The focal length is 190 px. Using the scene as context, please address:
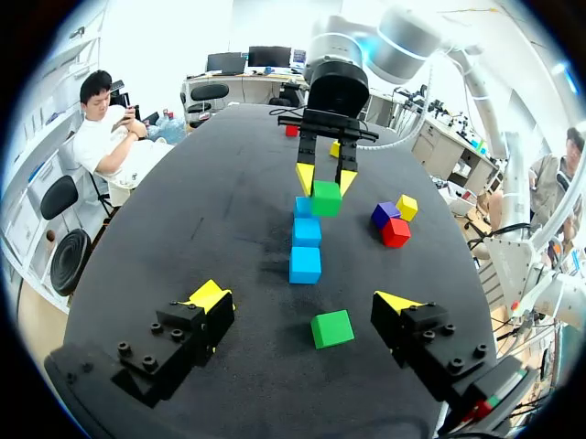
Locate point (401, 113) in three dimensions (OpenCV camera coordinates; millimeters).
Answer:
(1337, -1473, 2033)

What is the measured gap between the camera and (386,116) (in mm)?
2403

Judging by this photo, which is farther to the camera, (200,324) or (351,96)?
(351,96)

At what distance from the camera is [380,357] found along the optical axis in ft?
0.52

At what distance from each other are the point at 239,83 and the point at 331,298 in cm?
290.3

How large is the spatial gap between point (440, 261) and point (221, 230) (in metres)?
0.35

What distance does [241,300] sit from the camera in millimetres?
184

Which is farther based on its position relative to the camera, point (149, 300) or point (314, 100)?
point (314, 100)

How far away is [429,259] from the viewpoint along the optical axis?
0.847 feet

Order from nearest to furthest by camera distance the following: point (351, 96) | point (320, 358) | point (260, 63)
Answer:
point (320, 358)
point (351, 96)
point (260, 63)

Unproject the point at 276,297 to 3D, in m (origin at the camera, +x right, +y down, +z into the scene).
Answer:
(-0.028, 0.079, 0.193)

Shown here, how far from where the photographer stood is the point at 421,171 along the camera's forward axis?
1.532 ft

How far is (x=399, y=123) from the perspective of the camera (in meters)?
2.12

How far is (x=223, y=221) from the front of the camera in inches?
9.85

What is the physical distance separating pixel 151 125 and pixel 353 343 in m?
2.24

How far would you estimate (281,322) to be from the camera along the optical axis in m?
0.18

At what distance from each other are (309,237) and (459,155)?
2233mm

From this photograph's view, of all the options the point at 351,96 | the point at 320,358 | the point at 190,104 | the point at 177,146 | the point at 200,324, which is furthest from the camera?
the point at 190,104

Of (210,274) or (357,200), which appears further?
(357,200)

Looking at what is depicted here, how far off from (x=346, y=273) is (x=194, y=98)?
165.3 centimetres

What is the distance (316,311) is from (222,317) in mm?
121

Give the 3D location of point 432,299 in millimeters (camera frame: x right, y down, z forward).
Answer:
(183, 107, 209)

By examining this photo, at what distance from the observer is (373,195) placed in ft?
1.12
